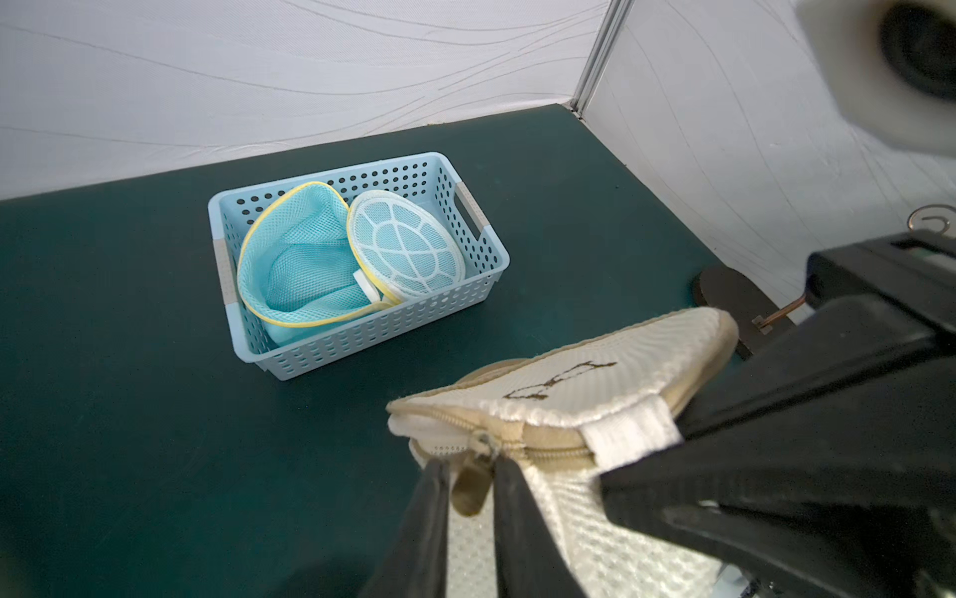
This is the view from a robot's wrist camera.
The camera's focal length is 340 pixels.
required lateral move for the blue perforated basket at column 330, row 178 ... Left.
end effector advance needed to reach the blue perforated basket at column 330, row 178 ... 38.4 cm.
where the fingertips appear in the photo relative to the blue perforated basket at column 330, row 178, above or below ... Below.
